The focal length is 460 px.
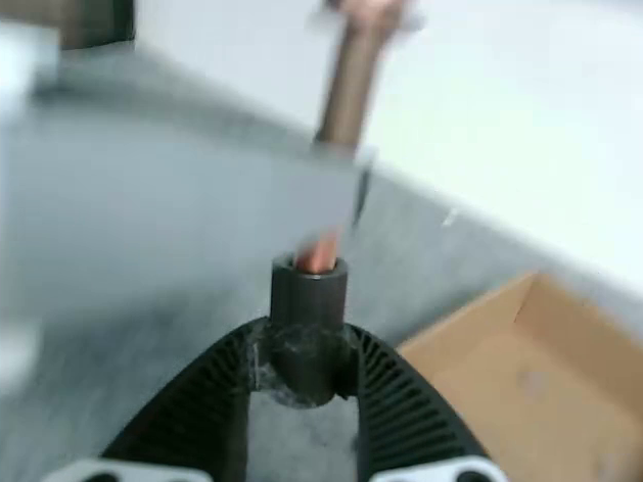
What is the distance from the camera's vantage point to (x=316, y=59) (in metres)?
0.523

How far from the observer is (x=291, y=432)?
0.259 m

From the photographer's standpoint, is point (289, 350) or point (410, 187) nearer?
point (289, 350)

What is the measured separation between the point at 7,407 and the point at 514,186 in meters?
0.429

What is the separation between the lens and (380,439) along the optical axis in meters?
0.084

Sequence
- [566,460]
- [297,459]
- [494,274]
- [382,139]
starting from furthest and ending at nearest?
[382,139], [494,274], [566,460], [297,459]

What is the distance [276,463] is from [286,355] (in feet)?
0.549

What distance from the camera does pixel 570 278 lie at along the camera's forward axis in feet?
1.453

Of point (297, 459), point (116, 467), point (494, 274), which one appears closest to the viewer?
point (116, 467)

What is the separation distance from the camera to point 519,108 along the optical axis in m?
0.420

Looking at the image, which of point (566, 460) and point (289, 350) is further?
point (566, 460)

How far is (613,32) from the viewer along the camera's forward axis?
36.1cm

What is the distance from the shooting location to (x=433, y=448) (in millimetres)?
80

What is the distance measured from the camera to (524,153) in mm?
430

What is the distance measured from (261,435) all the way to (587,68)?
37.8cm

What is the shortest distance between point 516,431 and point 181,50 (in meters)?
0.606

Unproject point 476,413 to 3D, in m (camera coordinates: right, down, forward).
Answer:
(0.098, 0.109, 0.291)

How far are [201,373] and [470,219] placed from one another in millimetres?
429

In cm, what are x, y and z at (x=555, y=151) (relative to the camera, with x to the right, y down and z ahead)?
(21.2, -8.1, 41.5)

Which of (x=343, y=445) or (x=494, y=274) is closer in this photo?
(x=343, y=445)

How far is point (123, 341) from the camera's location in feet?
0.962

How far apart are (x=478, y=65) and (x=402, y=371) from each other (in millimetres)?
400

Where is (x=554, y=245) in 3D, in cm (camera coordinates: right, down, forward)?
(22.6, 0.4, 44.3)
